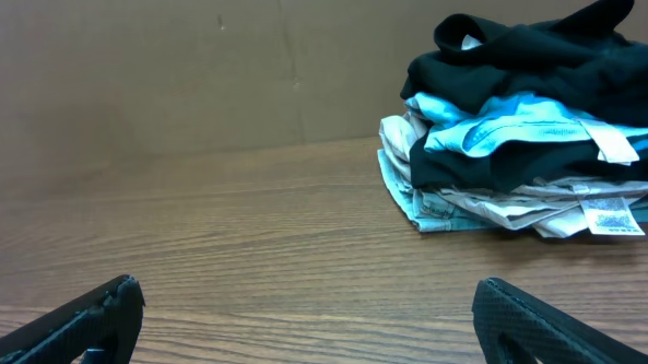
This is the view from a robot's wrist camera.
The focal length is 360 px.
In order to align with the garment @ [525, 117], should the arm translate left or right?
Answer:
I'm going with right.
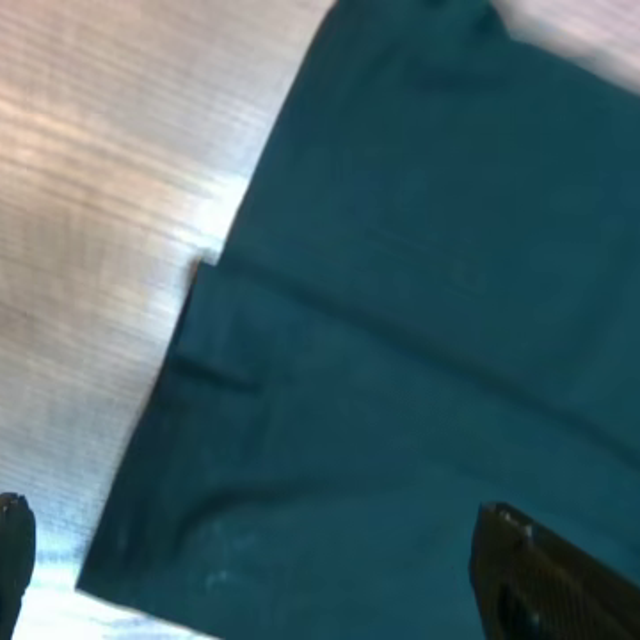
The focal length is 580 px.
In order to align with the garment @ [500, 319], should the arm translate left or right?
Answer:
I'm going with right.
